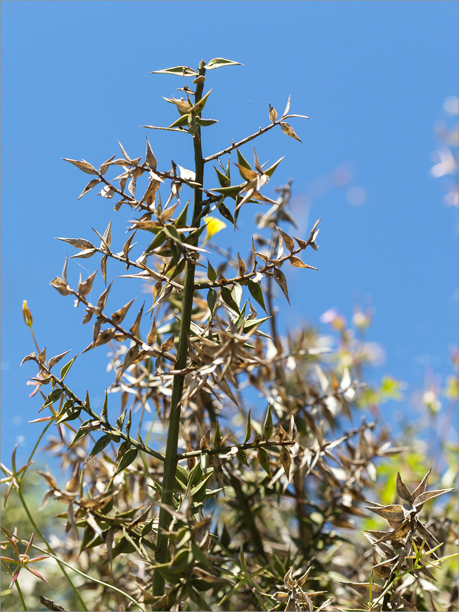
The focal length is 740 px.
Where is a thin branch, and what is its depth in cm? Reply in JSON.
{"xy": [95, 415], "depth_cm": 41.7}
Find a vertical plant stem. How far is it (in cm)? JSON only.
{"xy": [178, 365], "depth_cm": 42.2}
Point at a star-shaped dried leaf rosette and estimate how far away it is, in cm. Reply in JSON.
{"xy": [403, 527], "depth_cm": 41.2}
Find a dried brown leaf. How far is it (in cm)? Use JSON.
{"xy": [363, 588], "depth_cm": 44.4}
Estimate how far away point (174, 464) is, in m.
0.417
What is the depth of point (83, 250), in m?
0.418
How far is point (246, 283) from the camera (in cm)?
42.0
